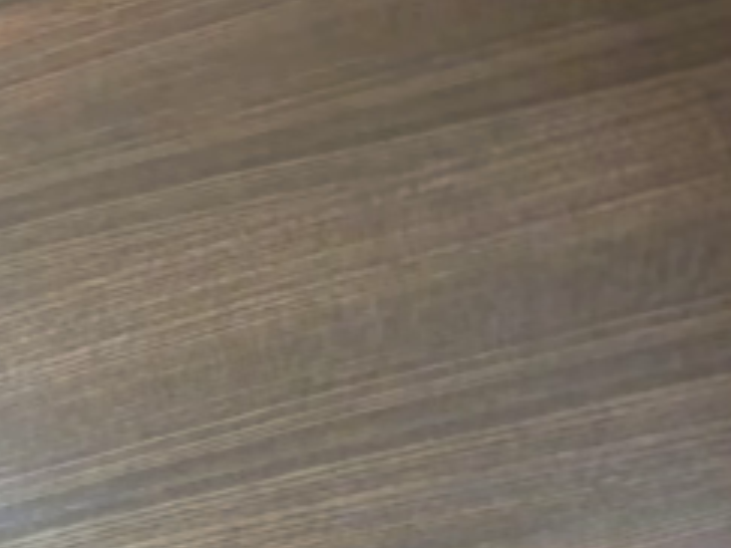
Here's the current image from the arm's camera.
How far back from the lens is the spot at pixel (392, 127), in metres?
0.414 m
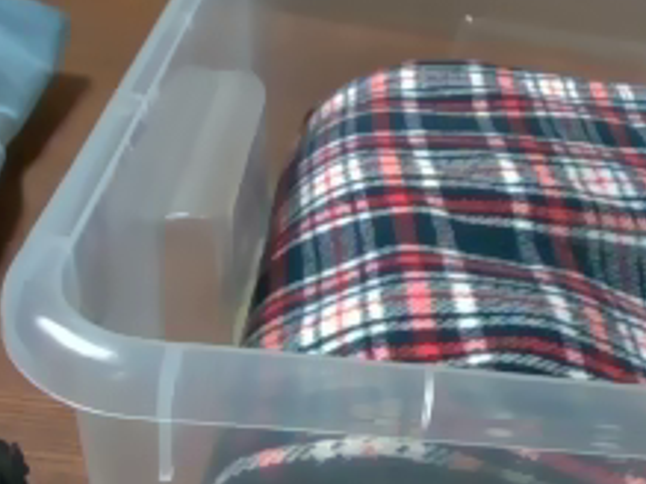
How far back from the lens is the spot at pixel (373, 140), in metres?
0.320 m
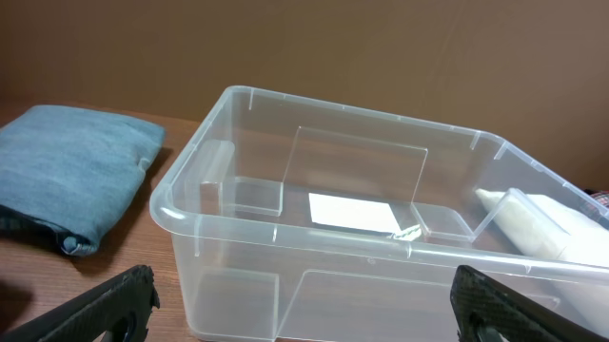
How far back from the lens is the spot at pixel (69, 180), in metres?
0.306 m
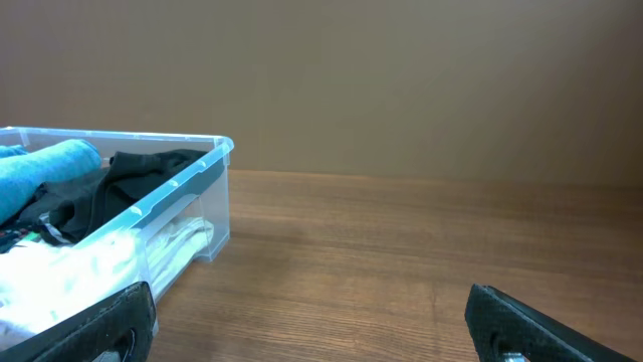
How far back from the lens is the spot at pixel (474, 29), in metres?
0.502 m
